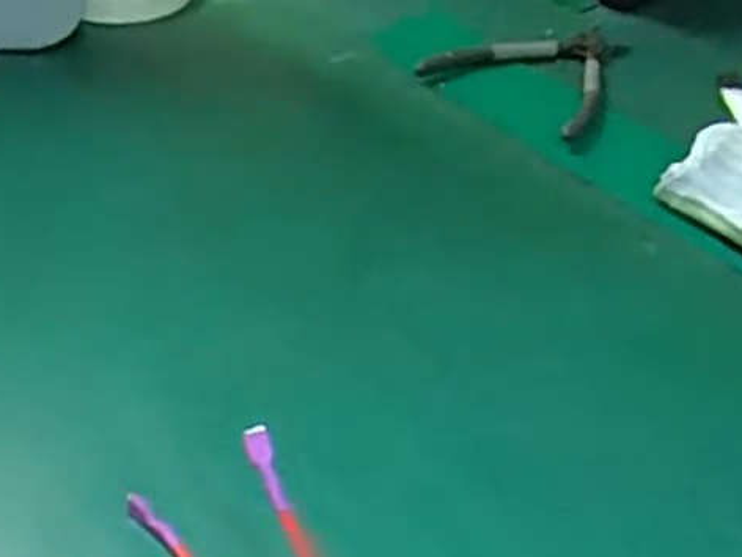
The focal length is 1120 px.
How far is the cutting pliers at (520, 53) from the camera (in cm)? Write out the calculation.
Edge pixels: (419, 62), (584, 133)
Real span across the view ≈ 10.9 cm
Span in pixels = √((584 - 419)² + (133 - 62)²) = 180 px
Depth = focal length × real span / span in pixels = 1120 × 10.9 / 180 = 67.8 cm
